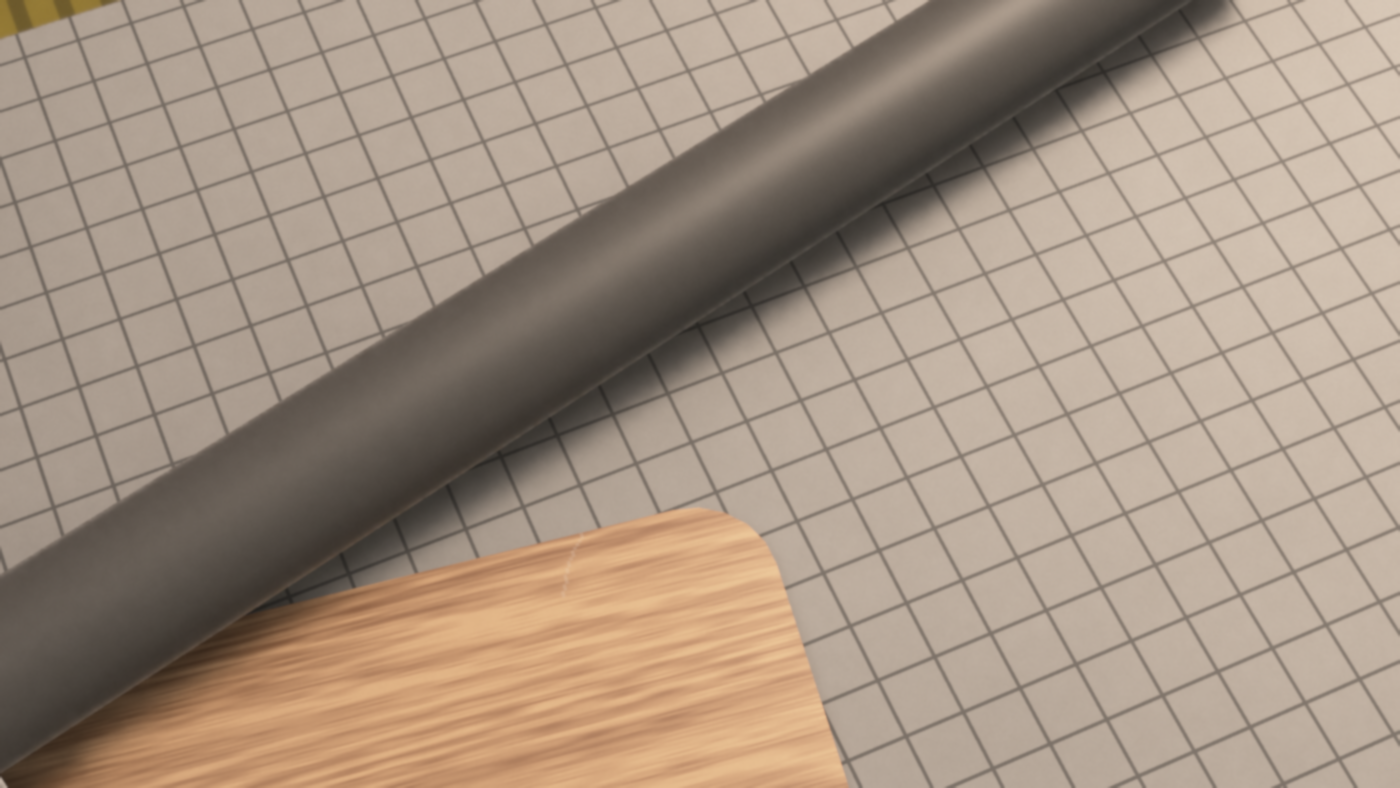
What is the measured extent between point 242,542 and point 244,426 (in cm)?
2.1

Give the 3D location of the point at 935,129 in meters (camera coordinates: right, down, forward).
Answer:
(0.040, -0.045, 0.365)

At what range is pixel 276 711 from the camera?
0.335m

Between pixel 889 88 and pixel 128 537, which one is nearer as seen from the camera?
pixel 128 537

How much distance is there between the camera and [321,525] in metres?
0.329

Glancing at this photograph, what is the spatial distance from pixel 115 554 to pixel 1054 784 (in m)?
0.145

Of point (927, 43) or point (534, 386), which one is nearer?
point (534, 386)

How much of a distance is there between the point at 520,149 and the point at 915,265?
73 millimetres

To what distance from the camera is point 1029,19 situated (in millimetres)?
370

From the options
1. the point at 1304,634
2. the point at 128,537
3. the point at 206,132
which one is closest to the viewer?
the point at 128,537

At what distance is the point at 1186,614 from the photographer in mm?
346

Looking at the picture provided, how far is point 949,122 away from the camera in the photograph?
366 mm

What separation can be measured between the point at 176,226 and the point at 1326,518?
20.1 cm

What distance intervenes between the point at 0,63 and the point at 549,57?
9.9 cm

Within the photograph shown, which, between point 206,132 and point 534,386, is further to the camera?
point 206,132

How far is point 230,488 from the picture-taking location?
32.4 centimetres

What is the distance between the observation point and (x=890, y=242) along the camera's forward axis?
14.90 inches

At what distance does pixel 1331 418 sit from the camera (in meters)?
0.363

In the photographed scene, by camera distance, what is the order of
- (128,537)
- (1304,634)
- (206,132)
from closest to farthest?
(128,537), (1304,634), (206,132)

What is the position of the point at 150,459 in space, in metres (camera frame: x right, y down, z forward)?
(-0.090, 0.011, 0.356)

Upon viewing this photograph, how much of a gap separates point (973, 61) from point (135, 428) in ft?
0.501

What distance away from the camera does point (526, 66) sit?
1.296 feet

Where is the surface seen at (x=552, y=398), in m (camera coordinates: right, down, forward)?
(-0.023, 0.001, 0.344)
